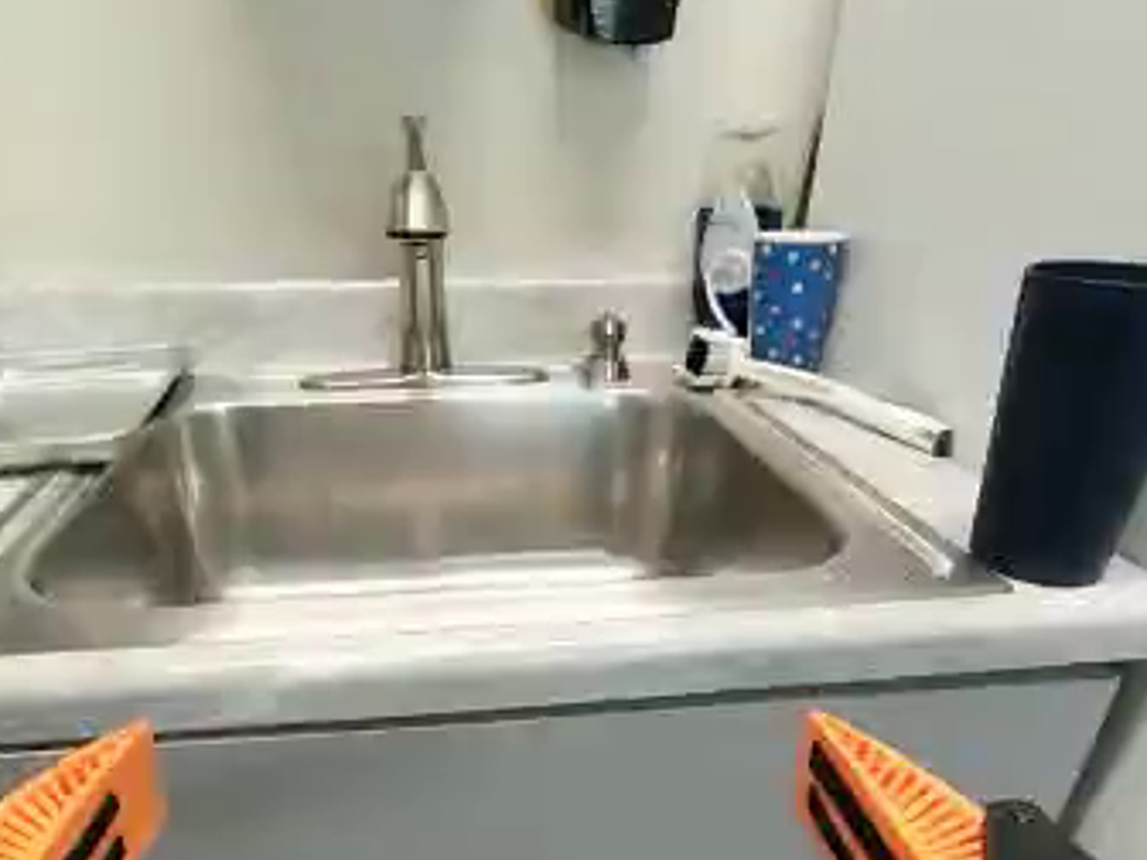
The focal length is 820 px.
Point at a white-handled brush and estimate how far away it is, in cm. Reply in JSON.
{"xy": [718, 360], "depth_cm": 80.6}
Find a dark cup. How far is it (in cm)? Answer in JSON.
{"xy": [1111, 332], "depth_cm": 39.6}
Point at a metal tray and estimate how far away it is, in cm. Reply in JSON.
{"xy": [18, 411], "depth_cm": 77.9}
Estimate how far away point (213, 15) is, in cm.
79.8
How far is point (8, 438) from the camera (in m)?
0.69
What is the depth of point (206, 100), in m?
0.83
